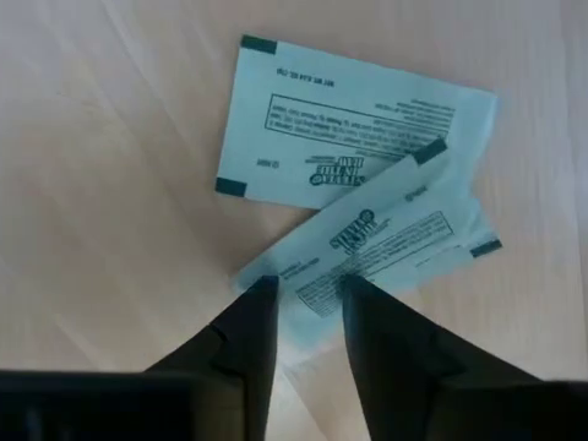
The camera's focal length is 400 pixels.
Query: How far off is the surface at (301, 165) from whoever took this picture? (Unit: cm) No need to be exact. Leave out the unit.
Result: 9
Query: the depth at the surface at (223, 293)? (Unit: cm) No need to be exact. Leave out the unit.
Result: 10
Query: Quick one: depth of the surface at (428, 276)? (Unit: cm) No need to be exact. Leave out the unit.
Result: 11
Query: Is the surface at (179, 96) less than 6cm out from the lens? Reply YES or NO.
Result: NO
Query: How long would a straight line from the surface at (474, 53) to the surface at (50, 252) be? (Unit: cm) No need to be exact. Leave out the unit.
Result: 10
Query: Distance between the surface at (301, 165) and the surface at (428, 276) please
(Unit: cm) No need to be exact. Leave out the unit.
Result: 5
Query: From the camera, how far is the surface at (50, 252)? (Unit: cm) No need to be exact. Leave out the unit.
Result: 9
